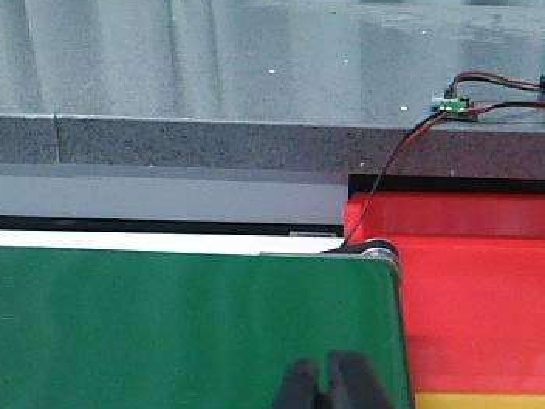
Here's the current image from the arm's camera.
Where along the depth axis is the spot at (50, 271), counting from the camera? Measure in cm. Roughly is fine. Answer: 41 cm
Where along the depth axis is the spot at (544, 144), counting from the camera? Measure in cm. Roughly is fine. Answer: 55 cm
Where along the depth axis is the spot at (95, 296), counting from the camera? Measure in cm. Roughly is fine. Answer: 39 cm
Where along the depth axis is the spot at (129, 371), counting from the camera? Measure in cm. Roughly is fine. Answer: 33 cm
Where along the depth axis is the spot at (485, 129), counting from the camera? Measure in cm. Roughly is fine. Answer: 55 cm
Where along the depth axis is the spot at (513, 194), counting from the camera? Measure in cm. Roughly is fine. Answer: 59 cm
